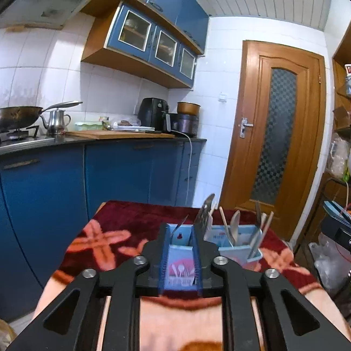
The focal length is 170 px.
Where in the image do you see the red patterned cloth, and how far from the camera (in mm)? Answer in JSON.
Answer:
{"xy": [131, 224], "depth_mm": 431}

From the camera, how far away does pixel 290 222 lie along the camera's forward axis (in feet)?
4.22

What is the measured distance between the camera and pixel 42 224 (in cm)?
49.5

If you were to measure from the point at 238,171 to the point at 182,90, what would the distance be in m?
1.05

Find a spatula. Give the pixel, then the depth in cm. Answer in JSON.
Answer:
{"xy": [205, 213], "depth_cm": 26.6}

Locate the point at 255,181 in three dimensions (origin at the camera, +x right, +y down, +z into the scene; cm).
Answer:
(72.7, 4.9, 140.2)

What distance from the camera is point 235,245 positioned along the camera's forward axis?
0.925 feet

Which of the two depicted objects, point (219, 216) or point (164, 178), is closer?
point (219, 216)

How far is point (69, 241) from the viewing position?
24.45 inches

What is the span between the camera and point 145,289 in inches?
2.48

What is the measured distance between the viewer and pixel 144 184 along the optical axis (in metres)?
1.03

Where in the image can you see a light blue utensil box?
(240, 243)

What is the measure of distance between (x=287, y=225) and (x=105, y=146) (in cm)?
164.8

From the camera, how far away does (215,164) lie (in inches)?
64.34

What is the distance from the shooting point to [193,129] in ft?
4.98

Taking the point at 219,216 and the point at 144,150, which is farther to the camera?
the point at 144,150

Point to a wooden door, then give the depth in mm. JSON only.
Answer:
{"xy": [275, 140], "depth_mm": 1256}

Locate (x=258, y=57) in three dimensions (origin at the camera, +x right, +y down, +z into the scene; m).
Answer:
(0.754, -1.114, 1.118)

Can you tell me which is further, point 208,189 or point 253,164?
point 208,189

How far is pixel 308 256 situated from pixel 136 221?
0.63m

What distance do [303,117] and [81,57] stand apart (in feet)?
5.97

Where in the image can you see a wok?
[13,116]
